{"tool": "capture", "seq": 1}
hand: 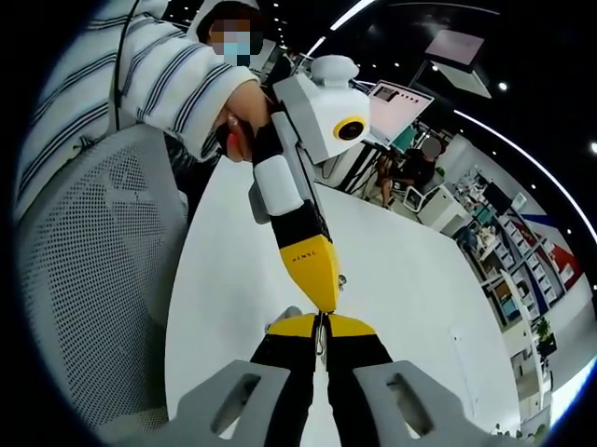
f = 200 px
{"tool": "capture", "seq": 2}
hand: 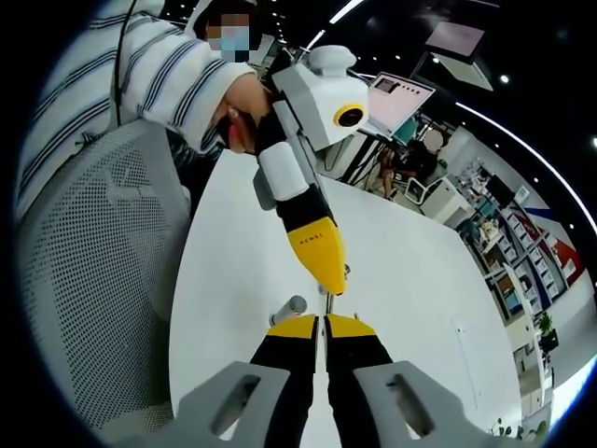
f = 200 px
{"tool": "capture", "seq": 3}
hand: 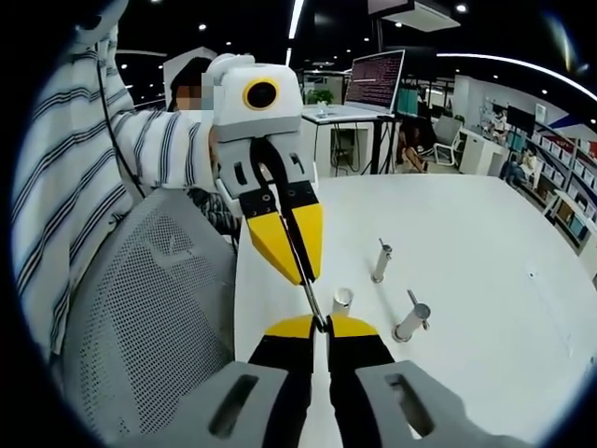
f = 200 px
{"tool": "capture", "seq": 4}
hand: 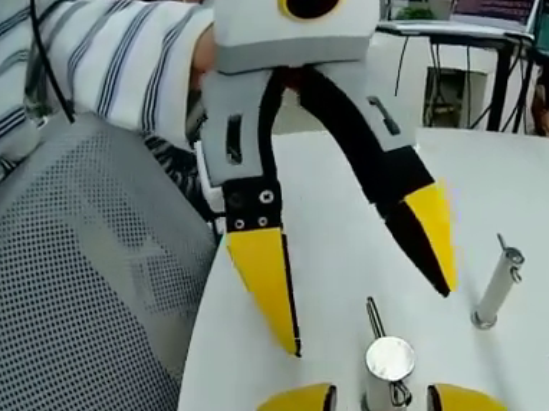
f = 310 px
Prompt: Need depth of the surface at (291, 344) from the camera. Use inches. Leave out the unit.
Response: 4.1

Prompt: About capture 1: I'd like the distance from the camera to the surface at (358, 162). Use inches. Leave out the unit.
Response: 31.6

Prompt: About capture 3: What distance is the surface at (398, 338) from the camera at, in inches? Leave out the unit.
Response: 7.6

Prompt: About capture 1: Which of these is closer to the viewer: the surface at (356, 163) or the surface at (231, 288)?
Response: surface at (231, 288)

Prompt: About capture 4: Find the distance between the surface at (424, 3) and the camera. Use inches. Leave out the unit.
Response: 148.7

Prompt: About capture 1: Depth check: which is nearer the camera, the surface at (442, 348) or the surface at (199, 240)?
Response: surface at (199, 240)

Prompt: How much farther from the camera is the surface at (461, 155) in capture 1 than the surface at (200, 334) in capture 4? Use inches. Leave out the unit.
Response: 159.3

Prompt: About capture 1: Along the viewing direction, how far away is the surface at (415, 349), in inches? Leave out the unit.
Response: 11.1

